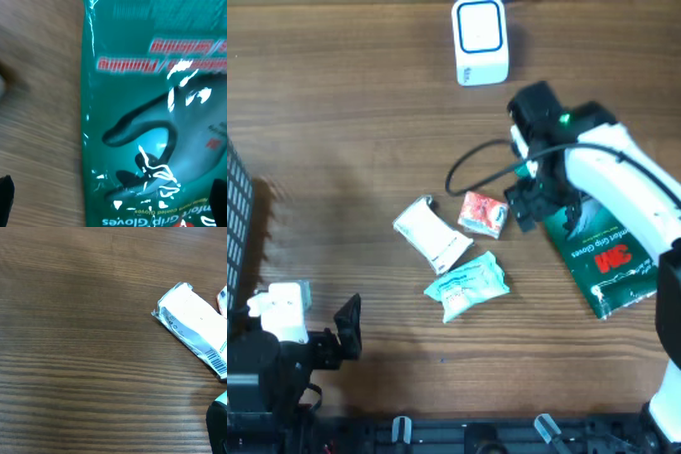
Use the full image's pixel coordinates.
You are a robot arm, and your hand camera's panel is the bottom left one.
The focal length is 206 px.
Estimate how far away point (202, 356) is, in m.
0.242
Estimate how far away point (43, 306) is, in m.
0.237
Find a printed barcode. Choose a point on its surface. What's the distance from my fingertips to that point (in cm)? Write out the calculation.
Where the fingertips would meet: pixel (101, 413), depth ~ 9.5 cm
Printed barcode: pixel (216, 361), depth ~ 23.2 cm
Forward = object depth - fingertip depth = 23.2 - 9.5 = 13.7 cm
Right of the fingertips ~ 13.0 cm
Down from the fingertips ~ -1.1 cm
Total distance = sqrt(forward**2 + right**2 + down**2) = sqrt(13.7**2 + 13.0**2 + (-1.1)**2) = 18.9 cm
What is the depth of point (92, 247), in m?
0.308
